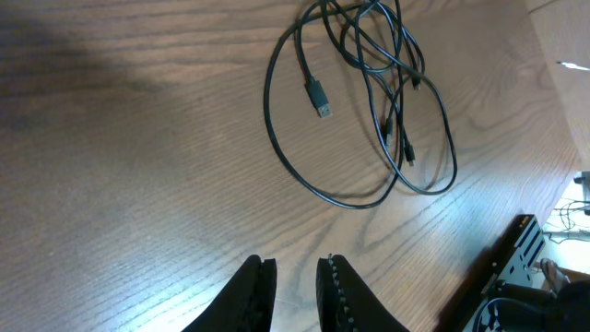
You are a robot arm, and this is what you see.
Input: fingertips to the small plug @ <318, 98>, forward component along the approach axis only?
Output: 25.3 cm
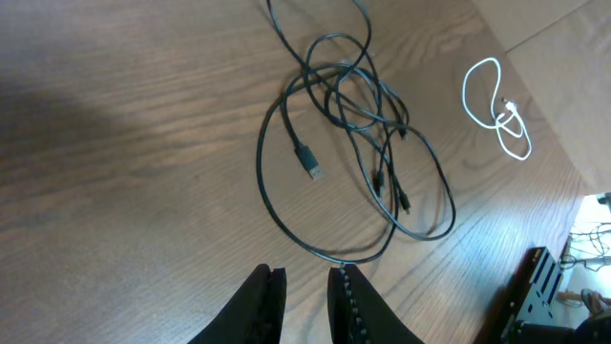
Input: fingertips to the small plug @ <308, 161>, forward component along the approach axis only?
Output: 25.6 cm
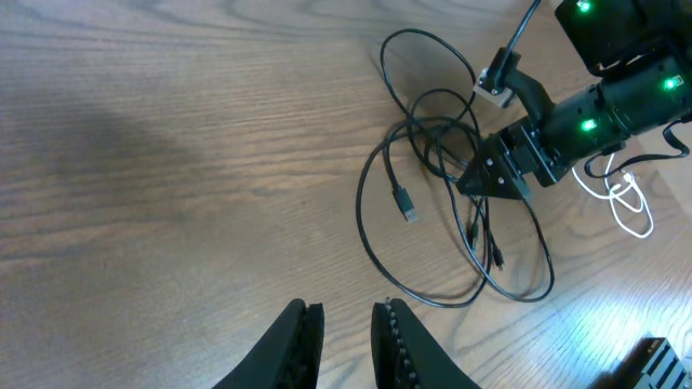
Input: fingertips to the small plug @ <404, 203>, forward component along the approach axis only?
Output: 30.5 cm
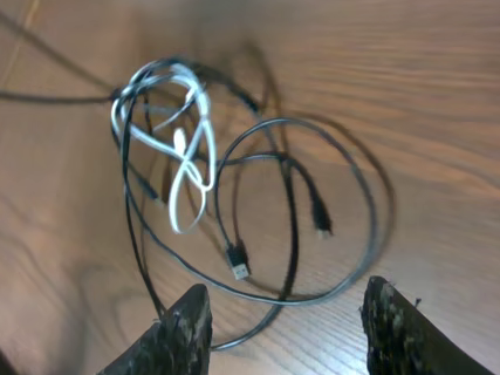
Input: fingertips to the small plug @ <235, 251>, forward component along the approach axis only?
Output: 23.0 cm
